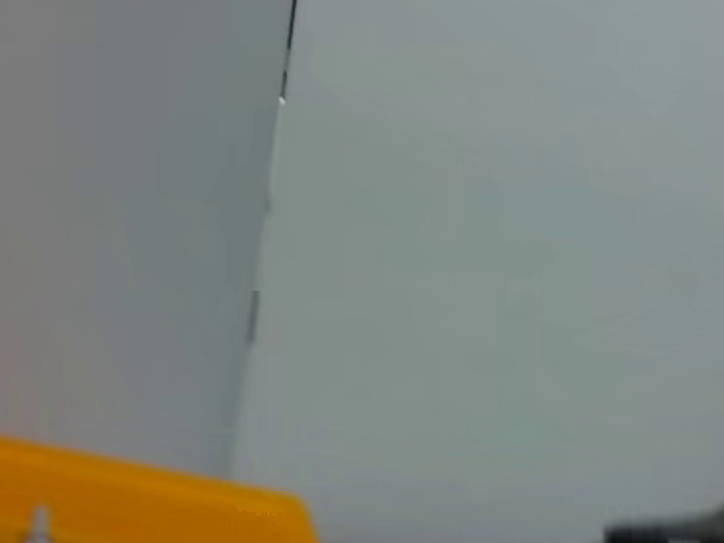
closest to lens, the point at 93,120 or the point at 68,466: the point at 68,466
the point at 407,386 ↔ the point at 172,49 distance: 32.6 centimeters
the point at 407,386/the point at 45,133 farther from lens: the point at 407,386
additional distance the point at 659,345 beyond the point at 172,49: 12.3 centimeters
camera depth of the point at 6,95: 61.8 centimeters
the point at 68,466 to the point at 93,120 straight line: 22.0 centimeters
